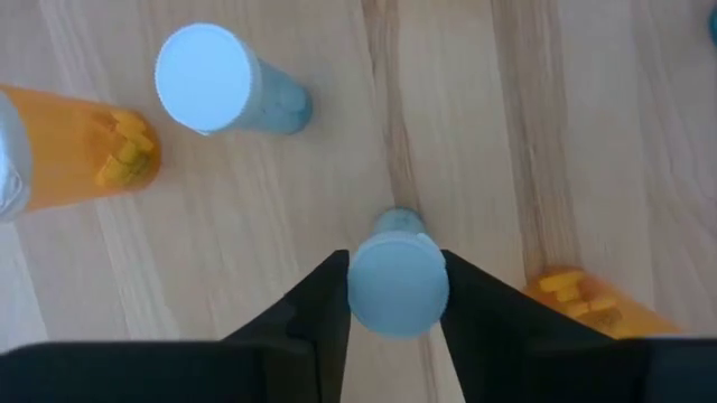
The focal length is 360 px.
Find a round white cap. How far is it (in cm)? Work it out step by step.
Pixel: (397, 270)
Endpoints: (398, 232), (398, 337)
Size in the image = 337 - 232 = 105 px
Physical size ≈ 2.6 cm
Depth = focal length × physical size / size in the image = 360 × 2.6 / 105 = 8.9 cm
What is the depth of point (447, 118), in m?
0.14
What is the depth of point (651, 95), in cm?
13.0
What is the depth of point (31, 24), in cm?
16.1
